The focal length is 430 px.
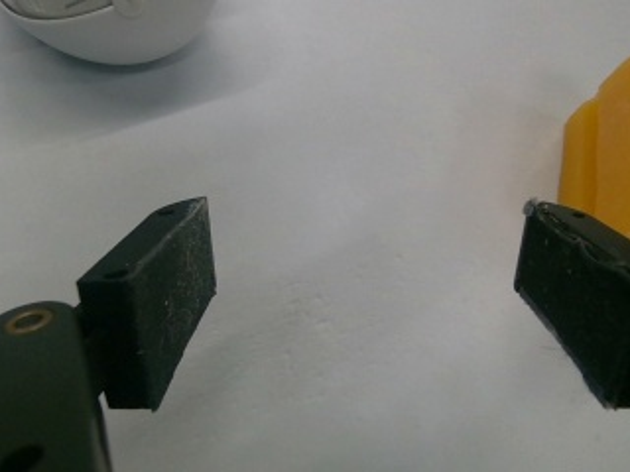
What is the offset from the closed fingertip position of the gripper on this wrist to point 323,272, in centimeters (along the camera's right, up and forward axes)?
(-0.7, -1.8, 5.2)

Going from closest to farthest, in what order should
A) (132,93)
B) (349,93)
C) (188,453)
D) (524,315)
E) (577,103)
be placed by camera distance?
(188,453) → (524,315) → (132,93) → (349,93) → (577,103)

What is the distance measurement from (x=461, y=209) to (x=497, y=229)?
17mm

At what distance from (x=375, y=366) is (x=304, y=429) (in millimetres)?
31

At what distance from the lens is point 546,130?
0.718ft

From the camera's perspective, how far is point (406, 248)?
17.0cm

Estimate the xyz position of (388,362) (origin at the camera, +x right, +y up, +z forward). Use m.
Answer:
(0.026, -0.044, 0.146)

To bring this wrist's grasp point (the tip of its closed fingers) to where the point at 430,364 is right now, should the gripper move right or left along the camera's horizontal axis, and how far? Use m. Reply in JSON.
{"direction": "right", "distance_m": 0.030}

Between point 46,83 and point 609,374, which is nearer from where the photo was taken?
point 609,374

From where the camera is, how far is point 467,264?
0.171m

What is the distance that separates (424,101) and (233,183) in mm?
108

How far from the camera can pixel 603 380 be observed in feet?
0.247

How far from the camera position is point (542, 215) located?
95 millimetres

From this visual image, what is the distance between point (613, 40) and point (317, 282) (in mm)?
271

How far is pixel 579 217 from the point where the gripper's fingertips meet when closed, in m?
0.051

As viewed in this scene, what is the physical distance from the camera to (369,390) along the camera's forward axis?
14.1cm

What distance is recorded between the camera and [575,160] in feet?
0.643

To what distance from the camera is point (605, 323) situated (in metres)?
0.074

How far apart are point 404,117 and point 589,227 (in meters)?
0.132

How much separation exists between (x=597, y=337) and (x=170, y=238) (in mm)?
84

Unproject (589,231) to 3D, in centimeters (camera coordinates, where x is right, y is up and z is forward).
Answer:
(5.7, 0.1, 8.5)

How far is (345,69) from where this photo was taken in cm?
21.5

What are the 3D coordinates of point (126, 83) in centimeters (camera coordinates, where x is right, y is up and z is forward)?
(-8.1, 6.6, 18.9)

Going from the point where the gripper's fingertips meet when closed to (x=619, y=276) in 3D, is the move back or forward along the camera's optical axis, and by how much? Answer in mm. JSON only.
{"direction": "back", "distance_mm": 36}

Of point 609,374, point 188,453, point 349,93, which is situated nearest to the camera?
point 609,374

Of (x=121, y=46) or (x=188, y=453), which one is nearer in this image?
(x=188, y=453)

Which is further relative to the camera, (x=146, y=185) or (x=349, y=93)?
(x=349, y=93)
